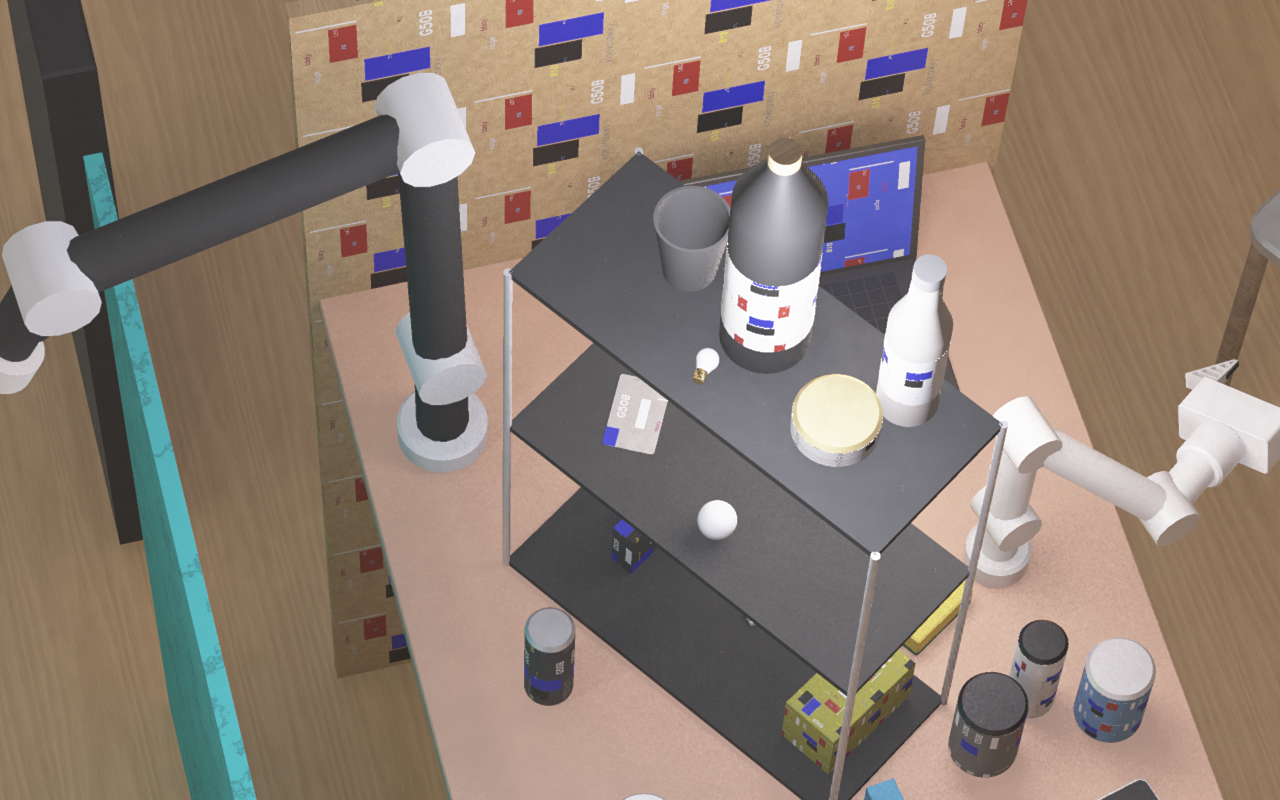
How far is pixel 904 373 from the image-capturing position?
12.161 ft

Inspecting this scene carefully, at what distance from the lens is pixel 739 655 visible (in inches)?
169.72

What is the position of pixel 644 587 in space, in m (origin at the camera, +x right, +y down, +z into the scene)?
(0.005, 0.203, 4.349)

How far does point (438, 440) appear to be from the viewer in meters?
4.40

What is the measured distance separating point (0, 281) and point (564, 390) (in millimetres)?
1727

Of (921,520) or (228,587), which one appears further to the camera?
(228,587)

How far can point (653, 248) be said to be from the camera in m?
3.88

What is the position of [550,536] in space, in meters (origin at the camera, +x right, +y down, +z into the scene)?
(-0.097, 0.149, 4.377)

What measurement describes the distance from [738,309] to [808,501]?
0.624 ft

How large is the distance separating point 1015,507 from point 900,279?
0.41m

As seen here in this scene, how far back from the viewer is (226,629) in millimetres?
5378

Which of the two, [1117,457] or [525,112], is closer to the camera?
[525,112]

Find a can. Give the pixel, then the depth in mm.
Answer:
(988, 724), 4166 mm

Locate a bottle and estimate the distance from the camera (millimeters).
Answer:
(916,347), 3665 millimeters

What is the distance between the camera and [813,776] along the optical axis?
4241mm

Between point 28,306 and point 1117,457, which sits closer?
point 28,306

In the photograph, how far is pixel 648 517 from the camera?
4061mm

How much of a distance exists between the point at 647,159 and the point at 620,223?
0.261ft

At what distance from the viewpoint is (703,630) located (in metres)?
4.33
